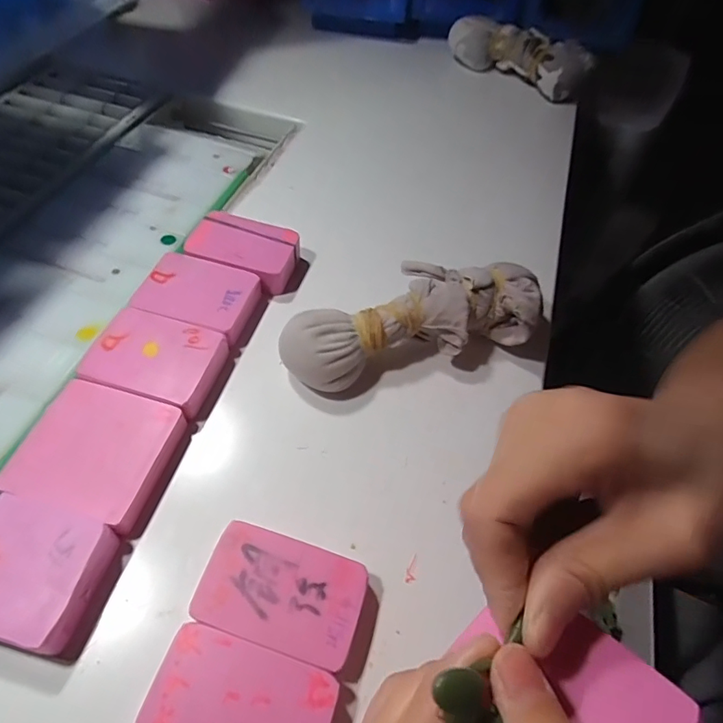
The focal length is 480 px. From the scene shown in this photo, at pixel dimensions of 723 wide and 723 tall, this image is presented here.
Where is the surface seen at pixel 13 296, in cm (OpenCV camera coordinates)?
(-22.3, -4.1, 30.4)

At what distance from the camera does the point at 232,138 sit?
49.1 cm

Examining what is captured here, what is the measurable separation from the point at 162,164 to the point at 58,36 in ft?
0.329

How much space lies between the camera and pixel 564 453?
0.443 feet

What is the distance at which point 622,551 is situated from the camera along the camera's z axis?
0.452ft

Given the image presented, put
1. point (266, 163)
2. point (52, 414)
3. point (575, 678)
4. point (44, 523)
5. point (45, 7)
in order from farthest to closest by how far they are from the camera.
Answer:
point (266, 163)
point (45, 7)
point (52, 414)
point (44, 523)
point (575, 678)

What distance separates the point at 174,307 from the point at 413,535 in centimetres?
19.7

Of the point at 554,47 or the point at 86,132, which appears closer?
the point at 86,132

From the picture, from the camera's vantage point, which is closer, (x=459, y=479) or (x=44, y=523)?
(x=44, y=523)

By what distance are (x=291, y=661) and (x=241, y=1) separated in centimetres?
73.3

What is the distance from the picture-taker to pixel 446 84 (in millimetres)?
607

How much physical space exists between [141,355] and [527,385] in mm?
235

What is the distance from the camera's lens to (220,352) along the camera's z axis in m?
0.287

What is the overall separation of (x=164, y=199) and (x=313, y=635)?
32.7 cm

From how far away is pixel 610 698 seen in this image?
13.8 centimetres

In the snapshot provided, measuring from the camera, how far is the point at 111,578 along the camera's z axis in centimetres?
21.7

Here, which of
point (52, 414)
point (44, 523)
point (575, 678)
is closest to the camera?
point (575, 678)

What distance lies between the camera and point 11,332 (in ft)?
0.945

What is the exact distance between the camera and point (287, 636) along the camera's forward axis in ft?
0.650

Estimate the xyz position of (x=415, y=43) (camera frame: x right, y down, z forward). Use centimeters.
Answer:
(6.4, -38.3, 60.3)

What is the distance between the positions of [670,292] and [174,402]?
76.8 centimetres

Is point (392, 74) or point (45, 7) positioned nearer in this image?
point (45, 7)

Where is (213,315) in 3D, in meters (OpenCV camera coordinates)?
(-0.092, -0.029, 0.300)
